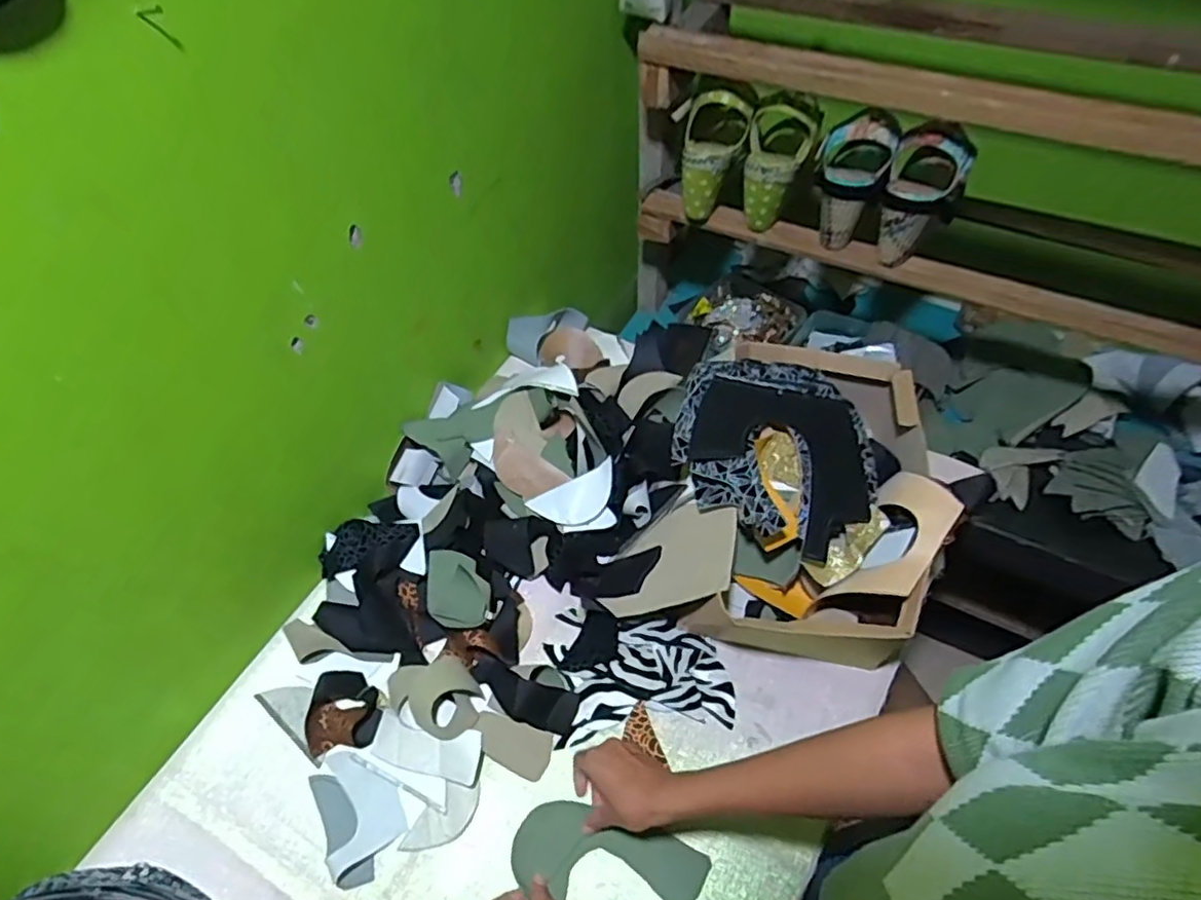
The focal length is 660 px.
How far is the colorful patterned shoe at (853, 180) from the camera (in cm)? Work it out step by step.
Edges: (875, 110), (822, 246)
Physical size across the line of sight ≈ 17.6 cm
Apparent size = √((875 − 822)² + (246 − 110)²) = 146 px
Depth = focal length × physical size ÷ apparent size = 660 × 17.6 ÷ 146 = 79.6 cm
